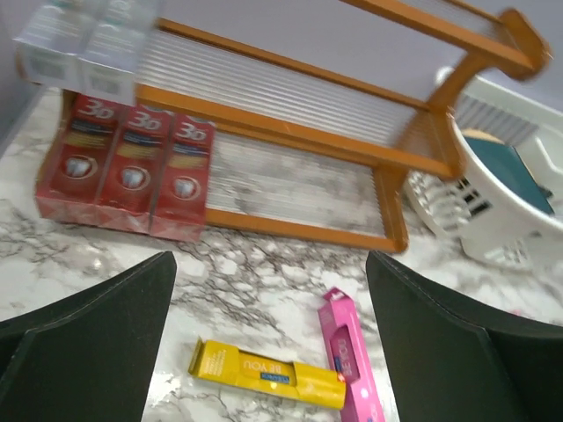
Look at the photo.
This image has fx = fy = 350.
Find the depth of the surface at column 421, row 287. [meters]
0.098
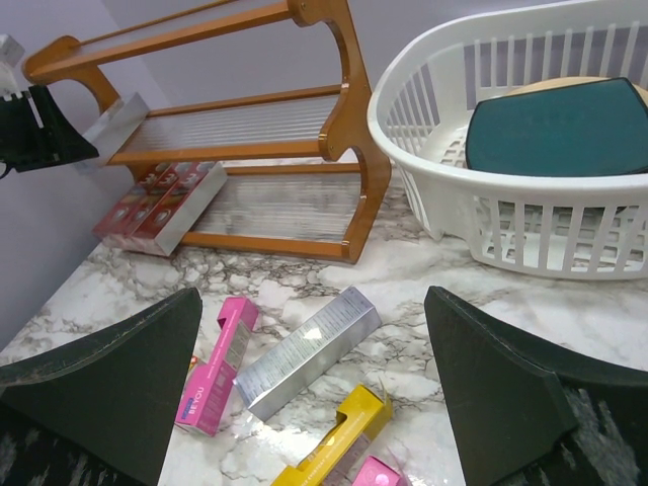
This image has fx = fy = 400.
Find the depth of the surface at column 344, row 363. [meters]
0.438
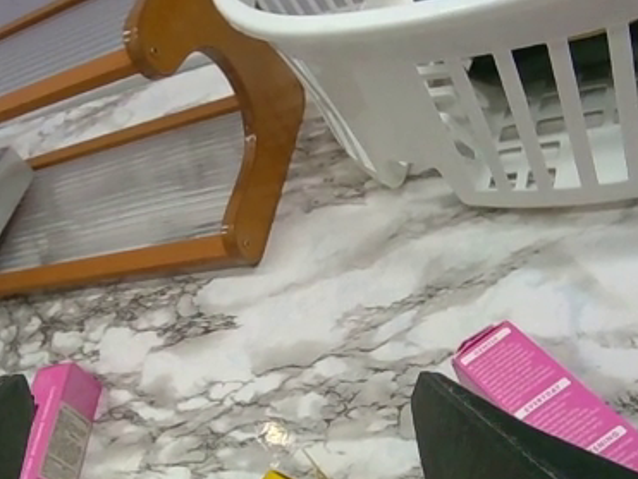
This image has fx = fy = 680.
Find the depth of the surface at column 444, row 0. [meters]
0.285
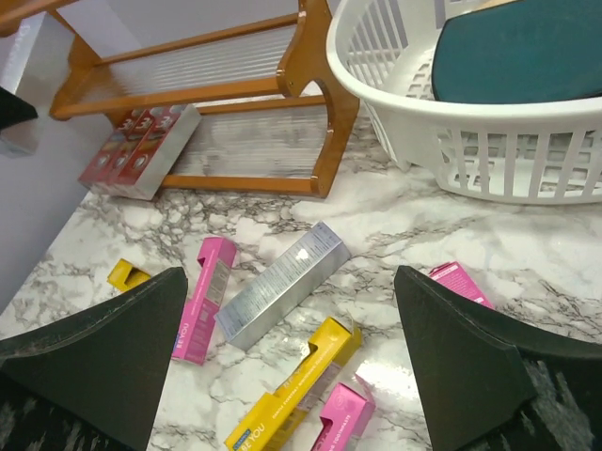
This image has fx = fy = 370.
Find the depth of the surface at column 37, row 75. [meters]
0.422
